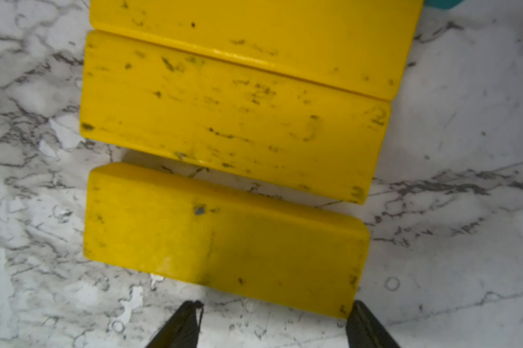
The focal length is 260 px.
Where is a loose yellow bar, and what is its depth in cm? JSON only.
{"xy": [225, 239], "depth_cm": 8.5}
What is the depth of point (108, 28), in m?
0.07
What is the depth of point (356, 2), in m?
0.07
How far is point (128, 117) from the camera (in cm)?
7.8
